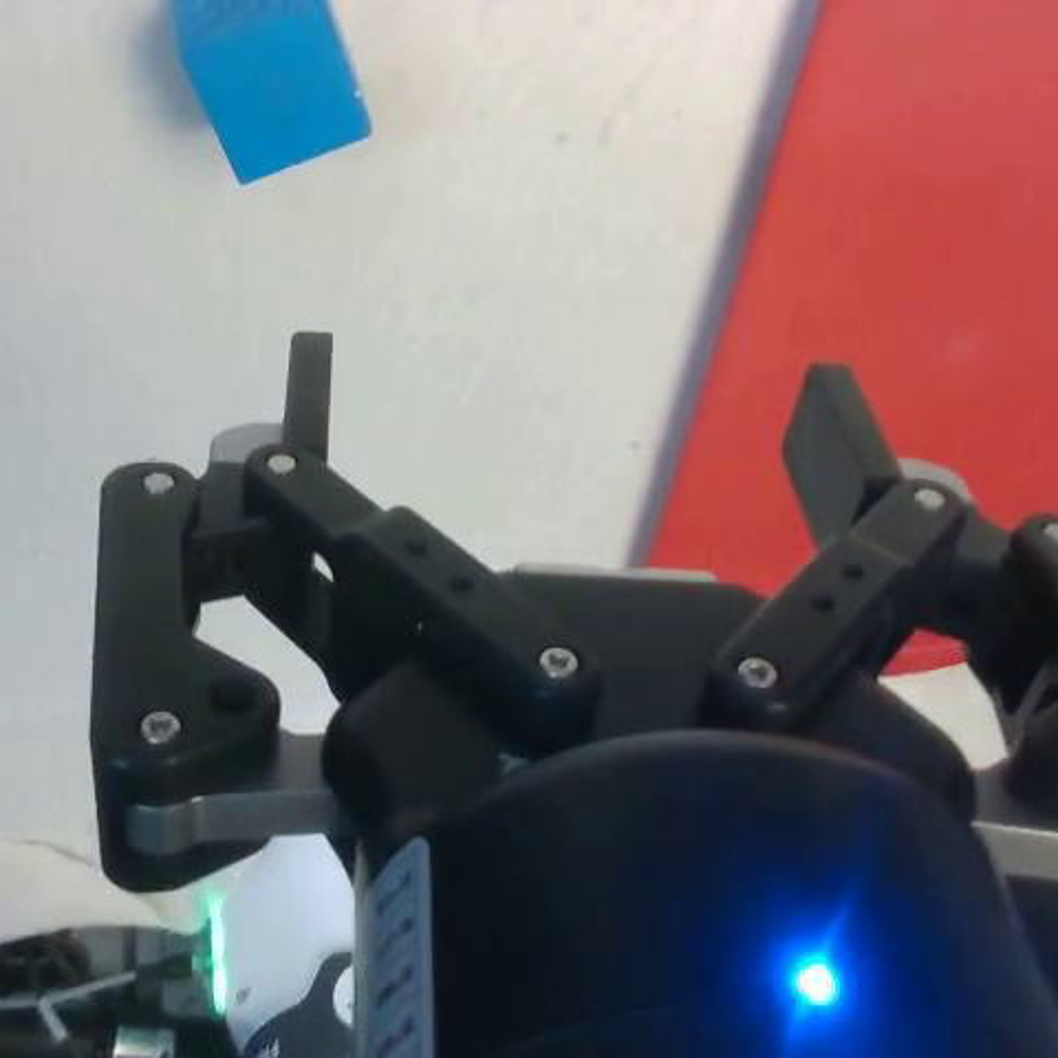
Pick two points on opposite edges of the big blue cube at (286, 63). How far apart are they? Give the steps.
True size ≈ 5.0 cm
Edges: (196, 98), (345, 42)
Size in pixels = sqrt((345 - 196)^2 + (98 - 42)^2) = 159 px
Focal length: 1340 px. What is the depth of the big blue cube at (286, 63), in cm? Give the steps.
Depth = focal length * true size / size in pixels = 1340 * 5.0 / 159 = 42.1 cm
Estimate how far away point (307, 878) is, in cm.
79.9
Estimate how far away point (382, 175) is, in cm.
51.0
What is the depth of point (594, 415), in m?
0.602
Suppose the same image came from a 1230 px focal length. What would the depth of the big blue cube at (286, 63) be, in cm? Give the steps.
Depth = focal length * true size / size in pixels = 1230 * 5.0 / 159 = 38.7 cm
